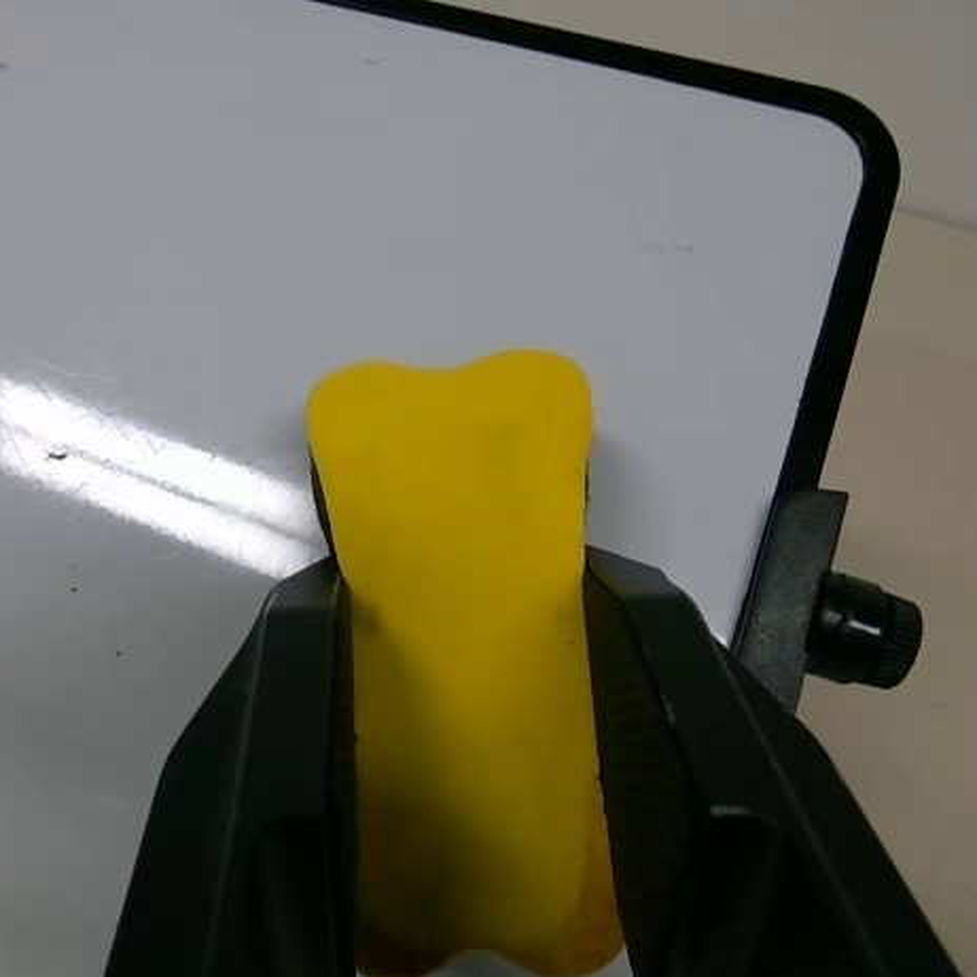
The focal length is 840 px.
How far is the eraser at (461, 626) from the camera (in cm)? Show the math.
True size ≈ 6.5 cm
Edge pixels: (446, 369), (480, 947)
Size in pixels = sqrt((480 - 446)^2 + (947 - 369)^2) = 579 px
Depth = focal length * true size / size in pixels = 840 * 6.5 / 579 = 9.4 cm
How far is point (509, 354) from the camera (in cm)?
10.2
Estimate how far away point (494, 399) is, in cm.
10.0
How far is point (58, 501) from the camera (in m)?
0.13
